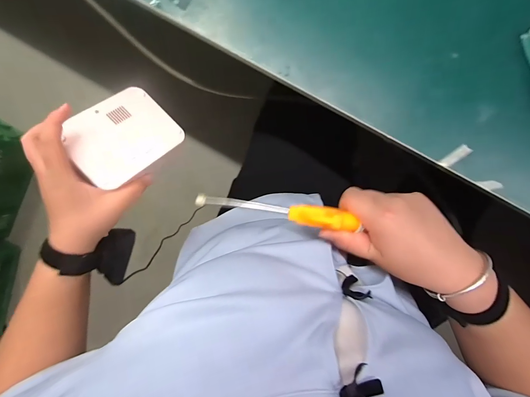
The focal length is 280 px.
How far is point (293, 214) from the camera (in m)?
0.278
